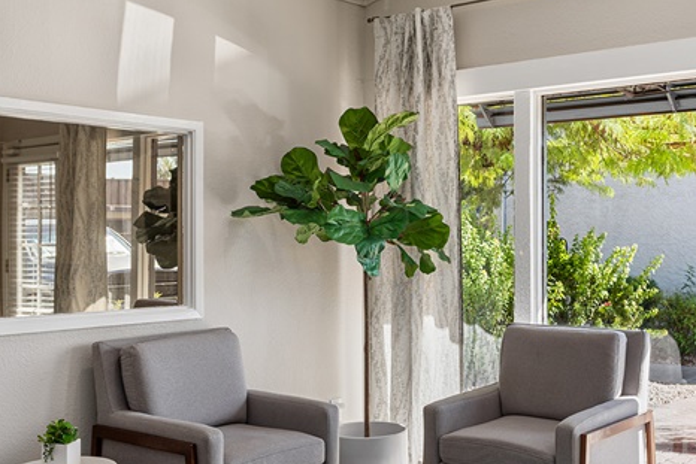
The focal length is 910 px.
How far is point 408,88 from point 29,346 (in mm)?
2338

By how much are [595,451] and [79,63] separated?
8.90ft

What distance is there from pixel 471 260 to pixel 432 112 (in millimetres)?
814

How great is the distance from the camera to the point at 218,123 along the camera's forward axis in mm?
4580

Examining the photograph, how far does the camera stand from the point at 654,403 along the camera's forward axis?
4188 mm

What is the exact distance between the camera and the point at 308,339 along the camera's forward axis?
500cm

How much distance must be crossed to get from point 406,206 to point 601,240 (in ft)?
3.20

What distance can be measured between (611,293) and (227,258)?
1.91 metres

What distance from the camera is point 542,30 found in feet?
14.8

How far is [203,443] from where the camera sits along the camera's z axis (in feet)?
11.2

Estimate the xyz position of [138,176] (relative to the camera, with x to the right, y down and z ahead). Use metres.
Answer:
(-0.96, -0.25, 4.25)

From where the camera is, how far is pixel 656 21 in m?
4.10

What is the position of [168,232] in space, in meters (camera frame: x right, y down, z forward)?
(-0.85, 0.00, 4.36)

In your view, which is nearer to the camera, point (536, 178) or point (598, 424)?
point (598, 424)

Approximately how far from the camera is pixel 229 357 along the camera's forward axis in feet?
14.0

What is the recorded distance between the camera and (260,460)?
363cm

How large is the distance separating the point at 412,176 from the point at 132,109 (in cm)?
151

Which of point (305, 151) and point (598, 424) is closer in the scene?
point (598, 424)

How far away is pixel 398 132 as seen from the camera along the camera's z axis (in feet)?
16.3

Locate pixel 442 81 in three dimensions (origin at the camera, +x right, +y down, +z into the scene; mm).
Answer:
(503, -797, 4790)
